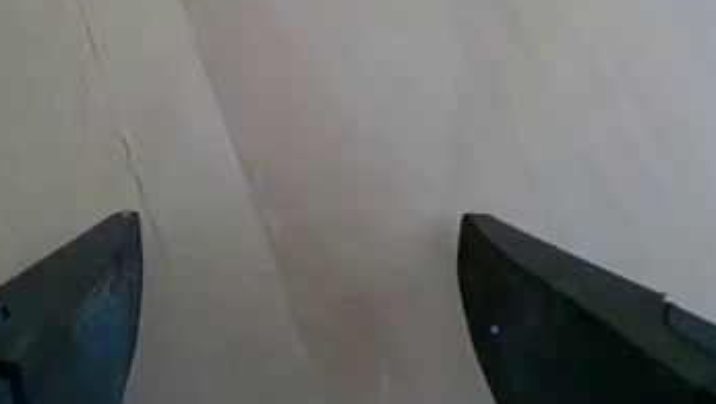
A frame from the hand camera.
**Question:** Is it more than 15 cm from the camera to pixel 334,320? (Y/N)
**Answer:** N

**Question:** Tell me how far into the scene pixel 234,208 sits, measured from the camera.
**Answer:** Roughly 10.9 cm.

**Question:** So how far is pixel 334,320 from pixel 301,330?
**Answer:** 0.6 cm or so.

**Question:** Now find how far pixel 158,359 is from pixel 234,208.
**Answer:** It comes to 2.7 cm.

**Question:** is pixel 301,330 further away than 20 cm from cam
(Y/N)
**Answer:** N

